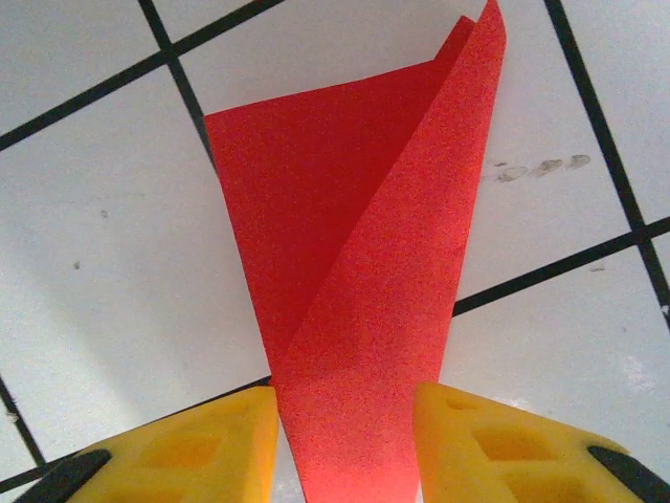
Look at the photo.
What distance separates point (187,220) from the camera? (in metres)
0.123 m
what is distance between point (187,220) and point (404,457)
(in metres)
0.095 m
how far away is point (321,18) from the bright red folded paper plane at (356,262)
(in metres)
0.068 m
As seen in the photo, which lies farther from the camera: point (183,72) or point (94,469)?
point (183,72)
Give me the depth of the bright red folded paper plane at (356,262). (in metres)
0.115 m
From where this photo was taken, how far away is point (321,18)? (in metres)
0.113 m
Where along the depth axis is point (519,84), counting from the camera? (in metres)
0.110 m
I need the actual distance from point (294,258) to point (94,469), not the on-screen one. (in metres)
0.070 m
